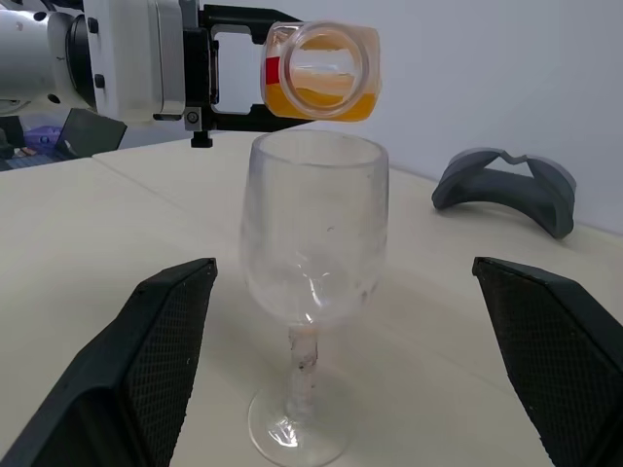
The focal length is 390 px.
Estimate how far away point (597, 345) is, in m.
0.061
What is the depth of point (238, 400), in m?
0.252
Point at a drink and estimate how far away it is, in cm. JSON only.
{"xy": [317, 99], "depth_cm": 16.5}
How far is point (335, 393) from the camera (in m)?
0.264
